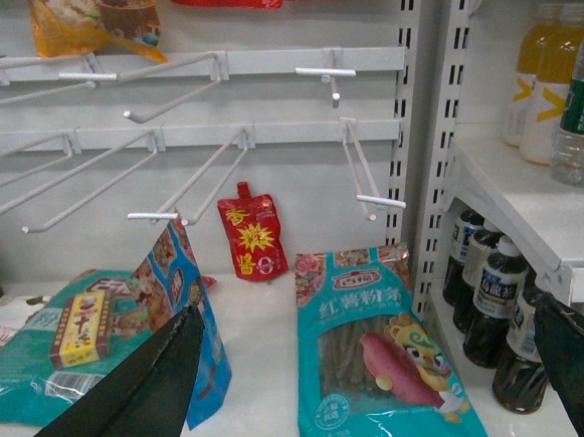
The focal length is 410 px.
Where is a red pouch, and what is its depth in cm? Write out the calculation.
Location: (250, 217)
Edges: (239, 182), (266, 280)
Size in pixels = √((266 − 239)² + (280 − 182)²) = 102 px
Physical size ≈ 17.8 cm
Depth = focal length × physical size ÷ size in pixels = 410 × 17.8 ÷ 102 = 71.5 cm
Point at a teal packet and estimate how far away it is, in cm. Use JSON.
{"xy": [382, 395], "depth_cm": 46.1}
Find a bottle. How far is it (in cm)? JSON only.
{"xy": [505, 269], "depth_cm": 53.8}
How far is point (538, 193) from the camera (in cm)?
45.2
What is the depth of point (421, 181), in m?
0.71
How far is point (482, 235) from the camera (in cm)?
60.6
